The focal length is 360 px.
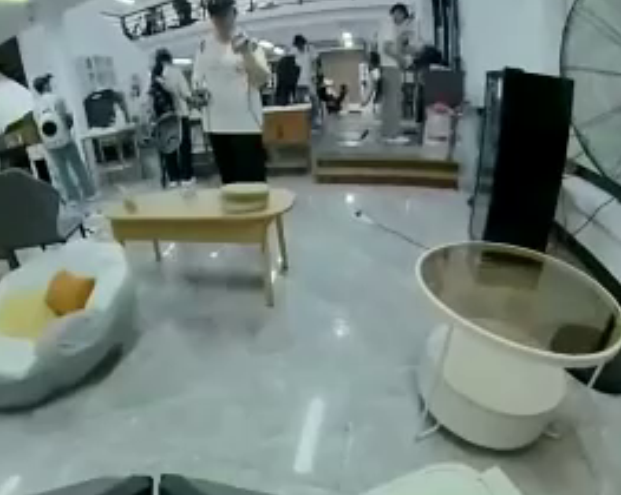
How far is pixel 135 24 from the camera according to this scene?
5.504 meters

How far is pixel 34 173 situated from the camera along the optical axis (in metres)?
4.372

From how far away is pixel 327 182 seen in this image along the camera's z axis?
4038 mm

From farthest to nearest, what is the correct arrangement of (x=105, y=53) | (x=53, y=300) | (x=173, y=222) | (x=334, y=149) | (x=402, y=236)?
(x=105, y=53) → (x=334, y=149) → (x=402, y=236) → (x=173, y=222) → (x=53, y=300)

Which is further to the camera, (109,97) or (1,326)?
(109,97)

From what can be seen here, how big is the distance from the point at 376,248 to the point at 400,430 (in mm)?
1415

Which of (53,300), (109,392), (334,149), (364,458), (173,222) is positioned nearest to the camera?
(364,458)

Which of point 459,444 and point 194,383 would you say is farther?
point 194,383

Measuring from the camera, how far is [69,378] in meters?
1.007

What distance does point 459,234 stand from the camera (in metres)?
2.654

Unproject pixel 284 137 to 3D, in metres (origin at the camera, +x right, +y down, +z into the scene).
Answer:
(-0.252, -1.248, 4.135)

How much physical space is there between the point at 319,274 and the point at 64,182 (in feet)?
12.641

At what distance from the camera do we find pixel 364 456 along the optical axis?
978 millimetres

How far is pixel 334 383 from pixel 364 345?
0.266 metres

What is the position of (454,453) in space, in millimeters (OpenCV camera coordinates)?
(469, 581, 1004)

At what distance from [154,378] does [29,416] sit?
0.512 metres

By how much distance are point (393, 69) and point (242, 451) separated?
449.7 cm

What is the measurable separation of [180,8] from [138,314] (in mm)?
6069

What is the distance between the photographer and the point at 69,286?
1193 millimetres

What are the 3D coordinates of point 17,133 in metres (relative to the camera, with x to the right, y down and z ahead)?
(-4.787, -2.263, 4.676)

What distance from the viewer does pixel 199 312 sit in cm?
163.2

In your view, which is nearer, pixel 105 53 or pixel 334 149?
pixel 334 149

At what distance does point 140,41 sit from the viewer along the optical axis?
5.657 meters
